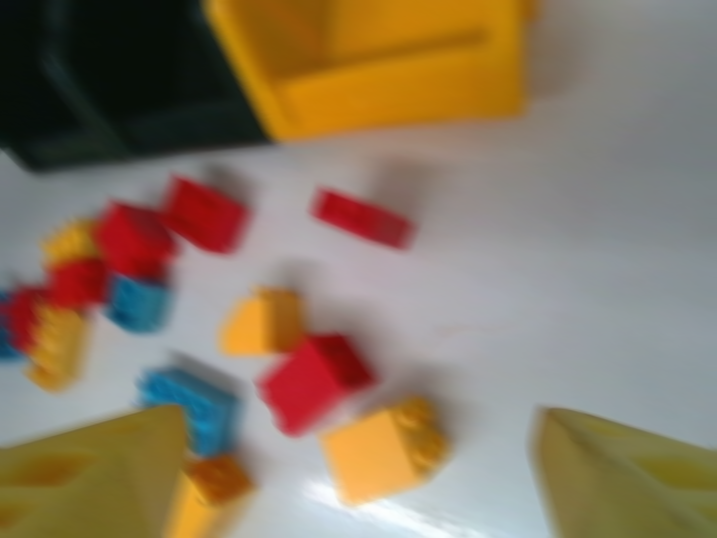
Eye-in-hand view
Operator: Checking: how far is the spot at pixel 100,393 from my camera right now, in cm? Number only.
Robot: 32.3
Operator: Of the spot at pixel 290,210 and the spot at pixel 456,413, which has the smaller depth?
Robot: spot at pixel 456,413
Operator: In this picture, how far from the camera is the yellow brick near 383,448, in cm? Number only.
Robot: 17.9
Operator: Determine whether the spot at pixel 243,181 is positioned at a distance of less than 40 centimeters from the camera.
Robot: yes
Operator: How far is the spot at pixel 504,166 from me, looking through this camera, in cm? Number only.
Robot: 19.6
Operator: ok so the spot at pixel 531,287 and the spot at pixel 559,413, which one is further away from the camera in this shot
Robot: spot at pixel 531,287
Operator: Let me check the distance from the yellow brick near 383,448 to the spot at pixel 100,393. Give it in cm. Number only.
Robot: 24.8
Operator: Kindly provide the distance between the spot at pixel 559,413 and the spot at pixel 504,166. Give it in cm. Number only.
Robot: 13.5
